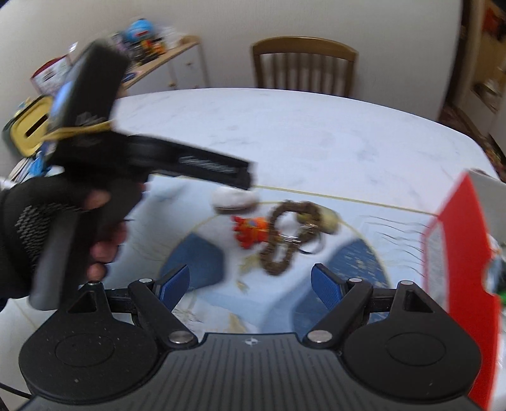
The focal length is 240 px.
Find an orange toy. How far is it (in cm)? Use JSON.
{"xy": [253, 232], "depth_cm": 24.9}
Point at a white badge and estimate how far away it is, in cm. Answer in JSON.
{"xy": [234, 199], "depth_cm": 26.5}
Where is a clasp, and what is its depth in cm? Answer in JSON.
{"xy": [286, 239], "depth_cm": 24.6}
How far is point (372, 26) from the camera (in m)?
0.709
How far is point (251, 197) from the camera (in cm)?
27.0
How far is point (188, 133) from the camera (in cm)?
40.4
